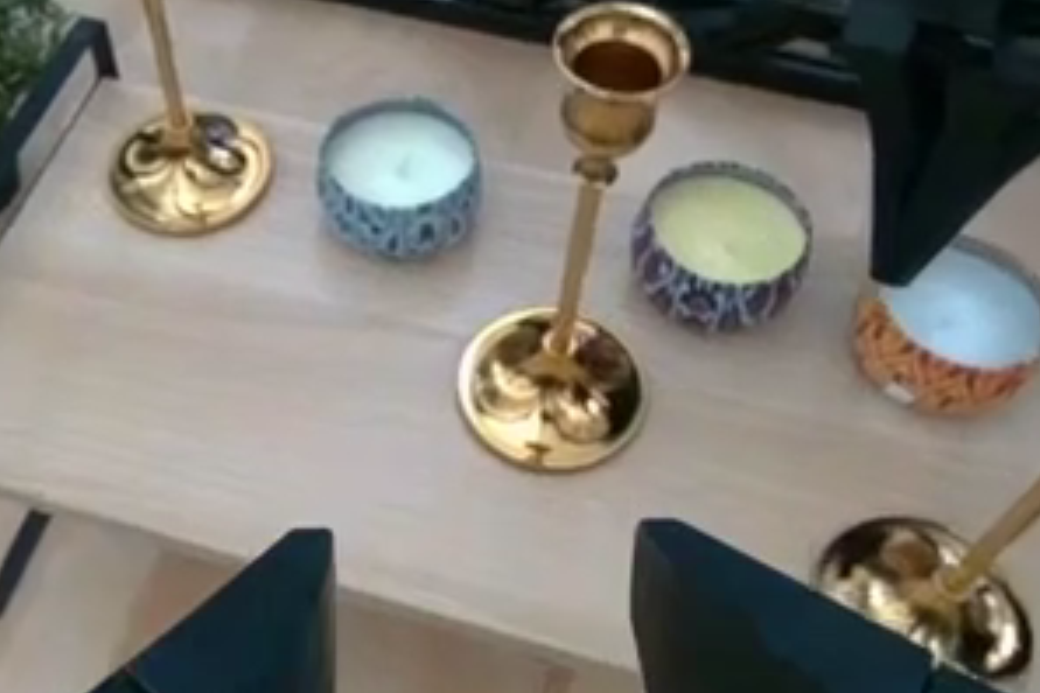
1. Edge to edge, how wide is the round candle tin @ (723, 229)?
2.5 in.
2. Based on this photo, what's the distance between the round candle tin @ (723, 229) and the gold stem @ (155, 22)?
8.5 in.
